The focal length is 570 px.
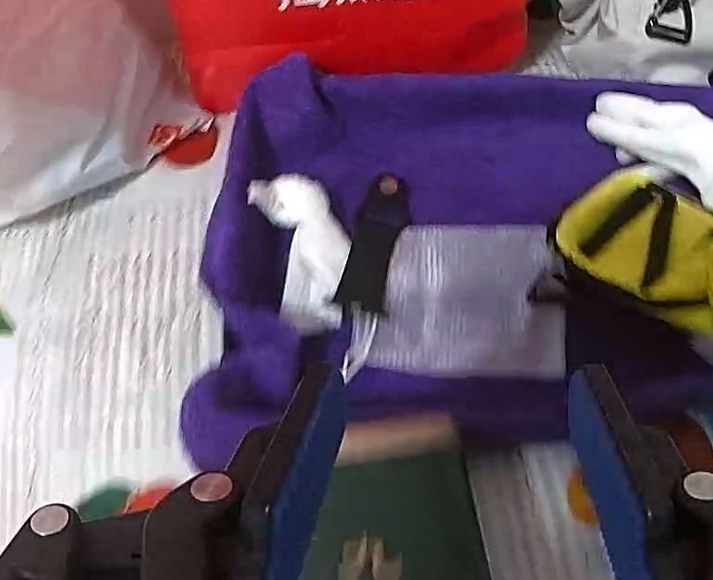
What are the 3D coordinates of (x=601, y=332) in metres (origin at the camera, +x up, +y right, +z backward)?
(-0.023, 0.122, -0.266)

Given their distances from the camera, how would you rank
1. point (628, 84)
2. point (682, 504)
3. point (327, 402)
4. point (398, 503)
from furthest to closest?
point (628, 84), point (398, 503), point (327, 402), point (682, 504)

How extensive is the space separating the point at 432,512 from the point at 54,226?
0.924ft

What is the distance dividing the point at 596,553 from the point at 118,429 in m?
0.233

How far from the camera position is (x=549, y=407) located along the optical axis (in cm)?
22.5

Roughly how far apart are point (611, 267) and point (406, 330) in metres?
0.104

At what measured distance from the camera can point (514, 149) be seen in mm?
333

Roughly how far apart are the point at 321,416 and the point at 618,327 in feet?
0.705

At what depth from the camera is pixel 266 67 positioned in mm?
335

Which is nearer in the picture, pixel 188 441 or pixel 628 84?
pixel 188 441

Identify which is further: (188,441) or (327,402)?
(188,441)

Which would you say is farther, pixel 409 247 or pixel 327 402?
pixel 409 247

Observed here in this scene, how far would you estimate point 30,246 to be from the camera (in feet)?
1.036

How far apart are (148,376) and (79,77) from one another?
0.531ft

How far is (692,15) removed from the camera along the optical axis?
0.282 metres

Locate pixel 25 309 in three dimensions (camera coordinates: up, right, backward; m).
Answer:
(-0.016, -0.197, -0.294)

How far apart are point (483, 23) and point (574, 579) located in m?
0.317

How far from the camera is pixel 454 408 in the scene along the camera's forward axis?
0.228 m

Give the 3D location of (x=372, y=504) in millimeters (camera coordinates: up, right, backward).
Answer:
(-73, 3, -183)

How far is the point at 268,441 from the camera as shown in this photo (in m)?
0.093

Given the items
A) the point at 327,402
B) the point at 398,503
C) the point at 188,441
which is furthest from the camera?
the point at 188,441

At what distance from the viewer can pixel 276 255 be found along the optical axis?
0.288 meters

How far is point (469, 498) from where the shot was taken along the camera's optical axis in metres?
0.187
